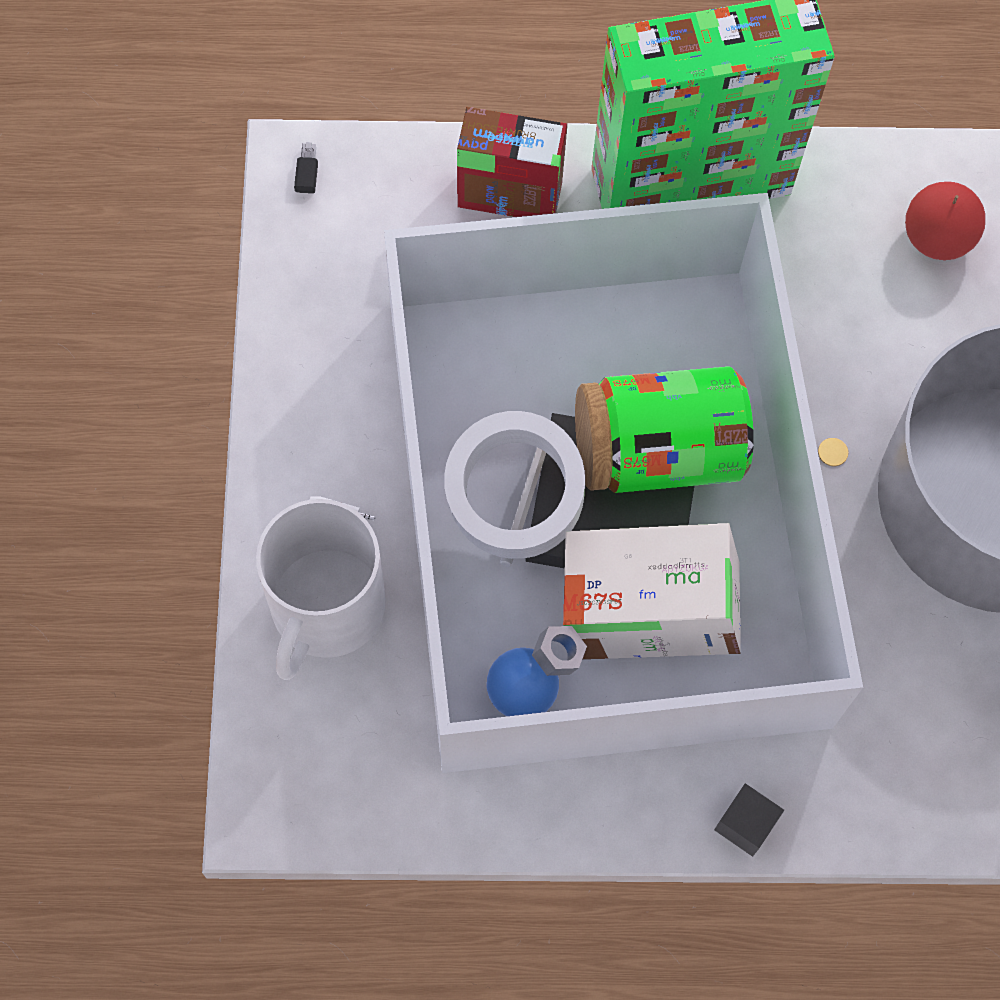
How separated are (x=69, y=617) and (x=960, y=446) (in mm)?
1267

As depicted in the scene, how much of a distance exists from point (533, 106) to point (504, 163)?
1.175 m

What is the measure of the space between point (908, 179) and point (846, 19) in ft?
3.899

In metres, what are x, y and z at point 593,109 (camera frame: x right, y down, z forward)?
(0.132, -0.550, 2.656)

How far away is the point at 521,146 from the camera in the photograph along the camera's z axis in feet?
4.957

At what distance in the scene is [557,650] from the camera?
4.781 feet

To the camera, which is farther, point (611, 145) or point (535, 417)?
point (611, 145)

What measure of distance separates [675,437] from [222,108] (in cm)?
143.9

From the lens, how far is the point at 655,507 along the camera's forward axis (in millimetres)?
1472

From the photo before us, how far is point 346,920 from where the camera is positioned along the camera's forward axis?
88.60 inches

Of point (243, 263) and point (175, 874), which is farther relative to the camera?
point (175, 874)

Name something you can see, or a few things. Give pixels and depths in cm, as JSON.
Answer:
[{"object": "box", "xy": [510, 163], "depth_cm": 151.5}, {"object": "mug", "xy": [320, 576], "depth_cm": 147.4}]

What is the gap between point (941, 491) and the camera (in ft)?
4.948

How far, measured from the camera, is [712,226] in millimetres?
1494

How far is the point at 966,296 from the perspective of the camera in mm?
1575

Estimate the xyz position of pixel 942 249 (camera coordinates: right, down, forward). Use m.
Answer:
(0.363, -0.206, 1.548)

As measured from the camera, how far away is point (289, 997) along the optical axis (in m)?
2.218
